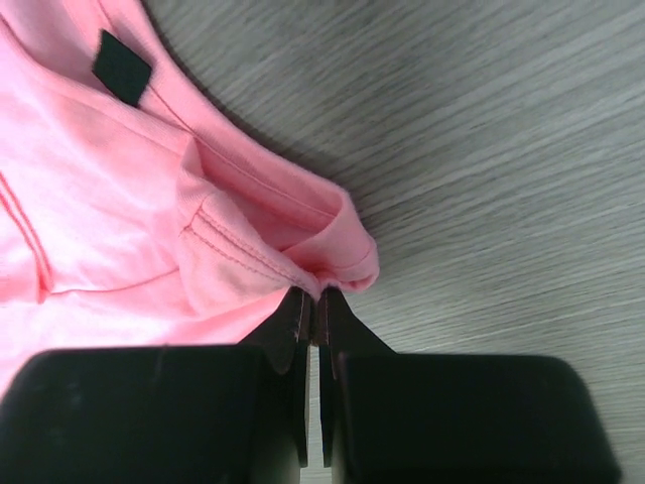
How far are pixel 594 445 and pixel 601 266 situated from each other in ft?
0.372

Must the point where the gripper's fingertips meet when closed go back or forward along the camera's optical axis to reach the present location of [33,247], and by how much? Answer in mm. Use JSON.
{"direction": "forward", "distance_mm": 32}

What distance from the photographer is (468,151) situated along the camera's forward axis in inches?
4.44

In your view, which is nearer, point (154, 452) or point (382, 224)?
point (154, 452)

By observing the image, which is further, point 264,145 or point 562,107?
point 264,145

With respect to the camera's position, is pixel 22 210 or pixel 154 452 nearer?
pixel 154 452

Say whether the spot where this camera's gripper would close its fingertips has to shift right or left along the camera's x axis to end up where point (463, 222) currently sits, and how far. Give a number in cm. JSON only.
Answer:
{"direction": "right", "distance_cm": 4.7}

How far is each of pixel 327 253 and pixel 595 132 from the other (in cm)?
8.5

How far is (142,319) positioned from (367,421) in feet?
0.622

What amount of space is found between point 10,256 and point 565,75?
0.777 feet

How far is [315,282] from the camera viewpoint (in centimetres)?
13.8

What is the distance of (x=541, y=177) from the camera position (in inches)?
4.41

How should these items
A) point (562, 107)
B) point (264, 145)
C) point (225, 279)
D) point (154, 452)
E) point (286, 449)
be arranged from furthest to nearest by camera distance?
point (225, 279), point (264, 145), point (562, 107), point (286, 449), point (154, 452)

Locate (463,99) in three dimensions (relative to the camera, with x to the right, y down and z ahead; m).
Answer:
(0.037, -0.038, 0.106)

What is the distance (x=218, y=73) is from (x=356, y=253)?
0.235 ft

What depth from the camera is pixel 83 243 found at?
0.171 meters

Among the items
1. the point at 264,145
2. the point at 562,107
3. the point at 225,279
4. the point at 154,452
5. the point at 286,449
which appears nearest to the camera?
the point at 154,452

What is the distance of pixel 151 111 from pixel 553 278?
143mm

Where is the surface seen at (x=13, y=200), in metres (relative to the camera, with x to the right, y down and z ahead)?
(-0.132, -0.018, 0.166)

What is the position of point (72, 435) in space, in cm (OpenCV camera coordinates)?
(-2.0, 1.5, 3.0)

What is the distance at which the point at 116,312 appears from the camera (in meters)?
0.194

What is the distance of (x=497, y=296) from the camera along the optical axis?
0.138m

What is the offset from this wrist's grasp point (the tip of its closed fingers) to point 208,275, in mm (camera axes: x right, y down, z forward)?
(-43, -5, 5)

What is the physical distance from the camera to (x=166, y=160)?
5.42 inches

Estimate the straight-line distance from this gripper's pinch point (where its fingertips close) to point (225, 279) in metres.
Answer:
0.036

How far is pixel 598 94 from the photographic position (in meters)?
0.097

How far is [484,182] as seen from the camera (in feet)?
0.382
